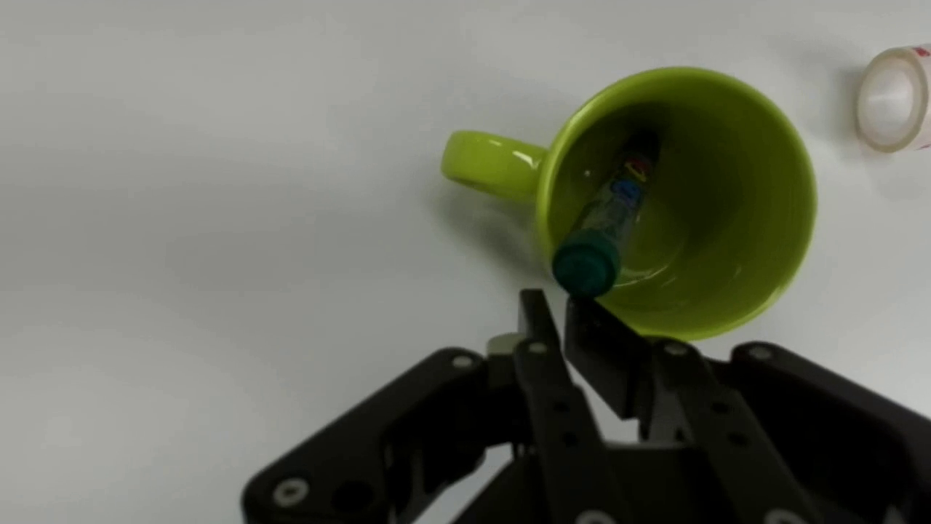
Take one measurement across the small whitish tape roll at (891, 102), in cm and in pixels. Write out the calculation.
True size: about 4.3 cm
Opposite edges: (892, 48), (892, 153)
Size in the image = 153 - 48 = 105 px
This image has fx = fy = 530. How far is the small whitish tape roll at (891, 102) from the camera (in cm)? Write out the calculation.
Depth = focal length * true size / size in the image = 530 * 4.3 / 105 = 21.7 cm
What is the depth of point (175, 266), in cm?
26.9
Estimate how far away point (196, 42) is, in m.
0.26
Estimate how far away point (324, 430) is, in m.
0.10
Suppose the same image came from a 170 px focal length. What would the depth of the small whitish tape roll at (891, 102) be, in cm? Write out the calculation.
Depth = focal length * true size / size in the image = 170 * 4.3 / 105 = 7.0 cm
